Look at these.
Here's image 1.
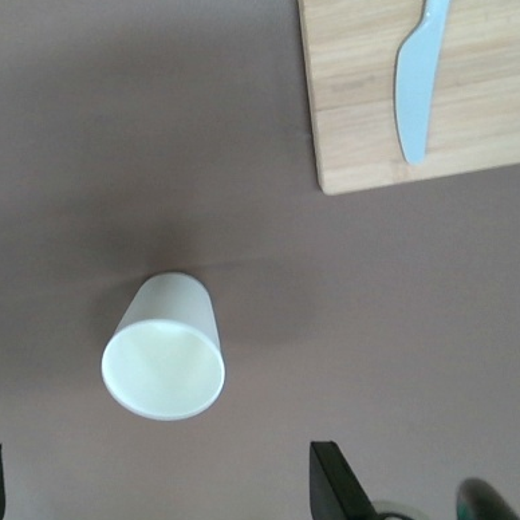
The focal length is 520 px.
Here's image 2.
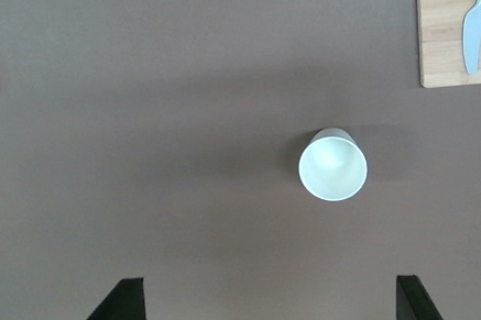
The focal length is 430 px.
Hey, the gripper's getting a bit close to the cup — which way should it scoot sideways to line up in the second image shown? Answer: Right.
